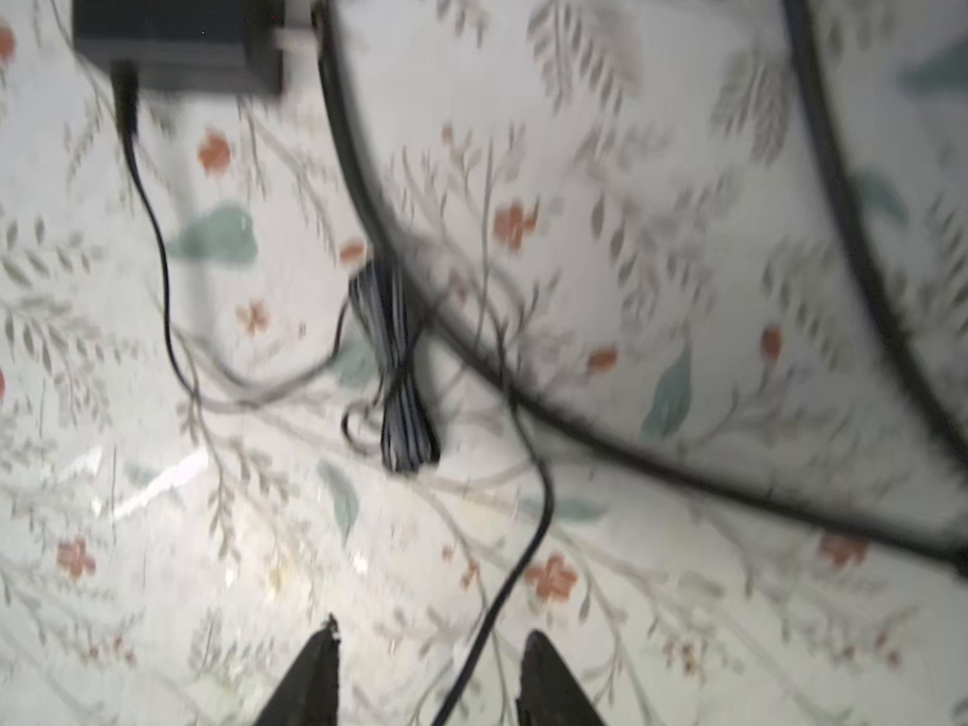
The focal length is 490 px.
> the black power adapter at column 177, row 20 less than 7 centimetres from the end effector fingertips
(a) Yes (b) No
b
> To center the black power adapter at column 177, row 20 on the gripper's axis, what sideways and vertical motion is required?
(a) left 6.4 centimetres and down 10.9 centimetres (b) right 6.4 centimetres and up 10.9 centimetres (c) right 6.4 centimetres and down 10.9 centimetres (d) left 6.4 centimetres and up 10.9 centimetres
d
